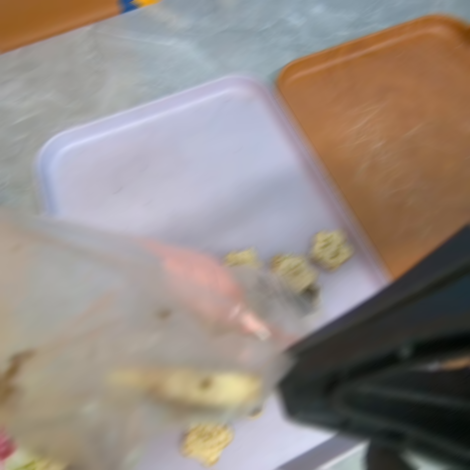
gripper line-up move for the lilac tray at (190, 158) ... left: 4.5 cm; up: 4.7 cm
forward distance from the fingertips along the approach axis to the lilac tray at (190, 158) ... 23.2 cm
